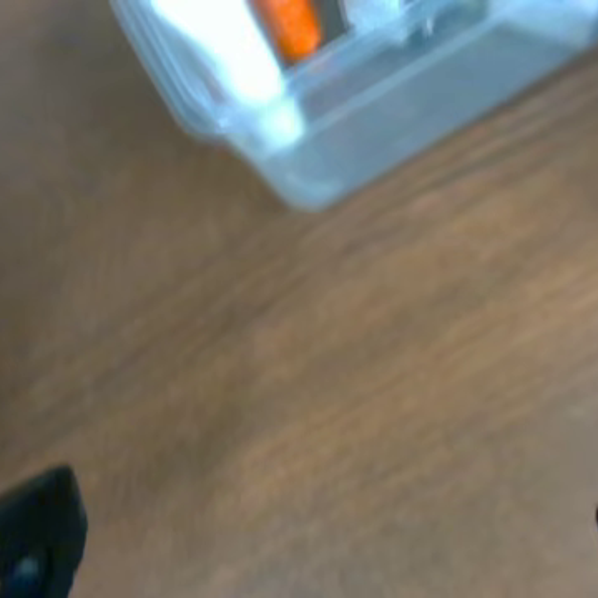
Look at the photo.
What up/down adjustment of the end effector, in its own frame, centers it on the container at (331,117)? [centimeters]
4.4 cm up.
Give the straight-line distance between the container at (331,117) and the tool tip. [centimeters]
15.3 cm.
